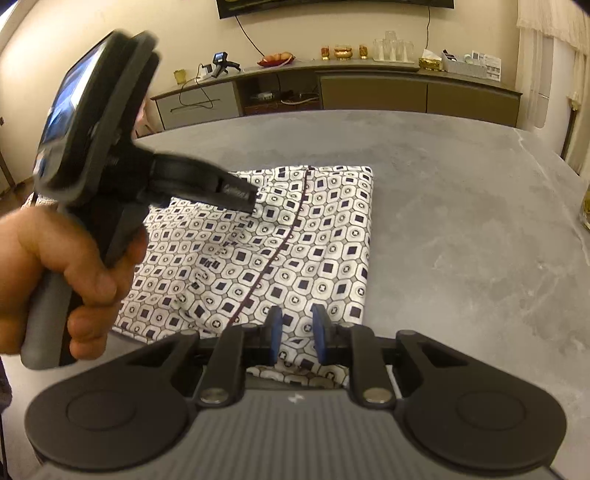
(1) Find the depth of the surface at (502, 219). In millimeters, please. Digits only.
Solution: 221
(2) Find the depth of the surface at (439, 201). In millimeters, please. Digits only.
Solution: 250
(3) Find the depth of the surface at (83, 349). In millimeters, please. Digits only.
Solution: 117
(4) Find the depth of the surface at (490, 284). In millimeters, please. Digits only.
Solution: 174
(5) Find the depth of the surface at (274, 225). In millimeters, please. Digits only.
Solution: 241
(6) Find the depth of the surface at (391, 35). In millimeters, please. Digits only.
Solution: 1130
